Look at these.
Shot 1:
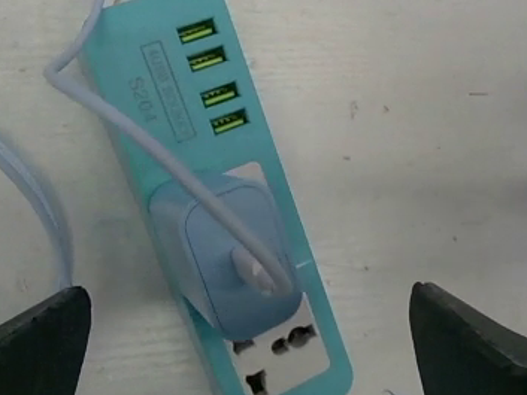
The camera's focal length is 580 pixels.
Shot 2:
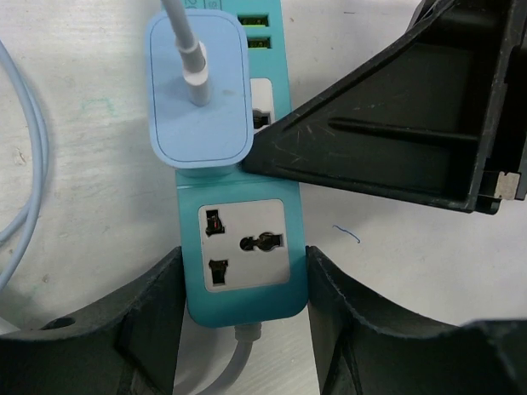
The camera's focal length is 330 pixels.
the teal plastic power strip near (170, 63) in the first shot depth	18.7 cm.
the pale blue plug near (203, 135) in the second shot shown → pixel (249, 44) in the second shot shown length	5.8 cm.
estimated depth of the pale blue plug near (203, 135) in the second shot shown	10.1 cm.
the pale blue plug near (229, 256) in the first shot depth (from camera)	16.3 cm.
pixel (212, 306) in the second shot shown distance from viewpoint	12.5 cm.
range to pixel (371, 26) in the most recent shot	22.5 cm.
